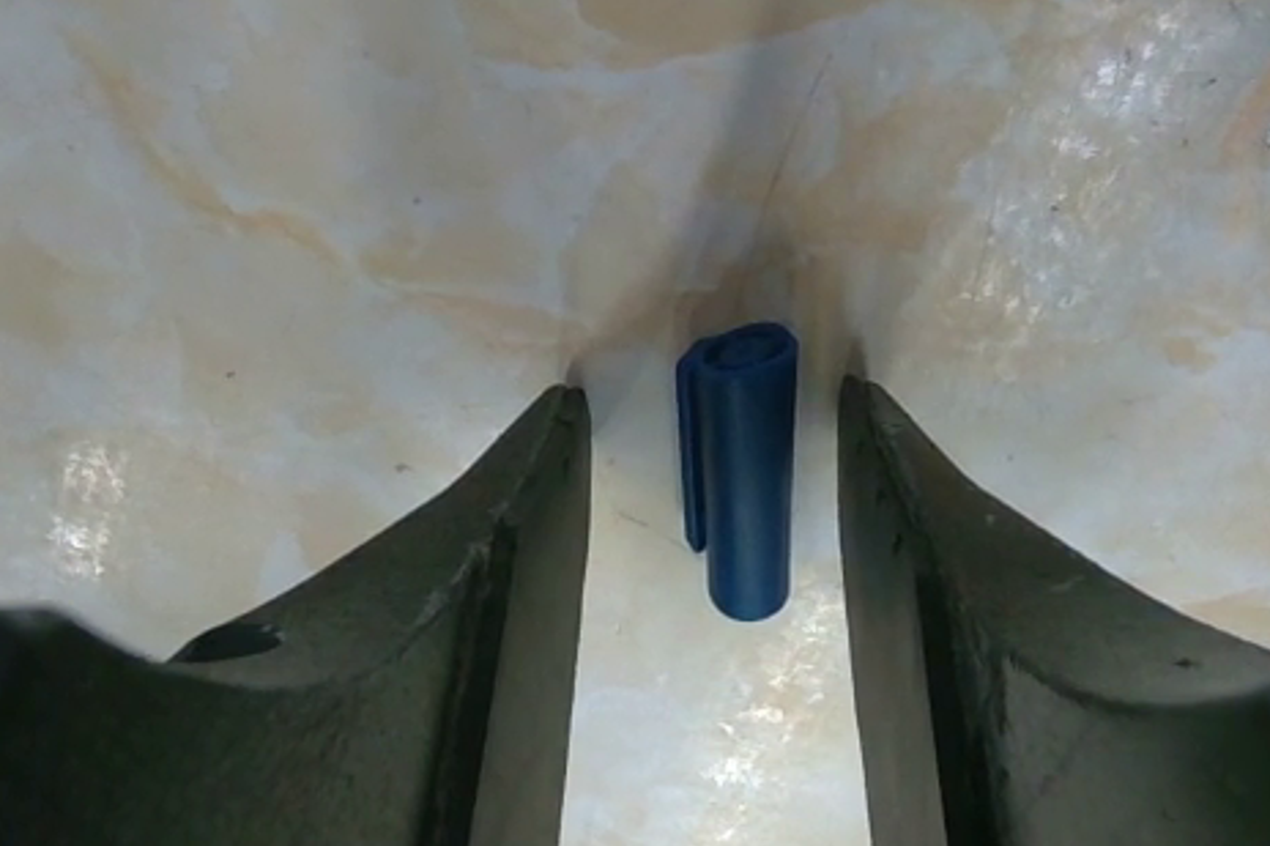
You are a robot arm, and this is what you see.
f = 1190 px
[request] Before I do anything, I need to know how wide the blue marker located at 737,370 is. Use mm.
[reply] 14 millimeters
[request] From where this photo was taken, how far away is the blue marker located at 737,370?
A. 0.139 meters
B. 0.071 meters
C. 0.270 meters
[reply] A.
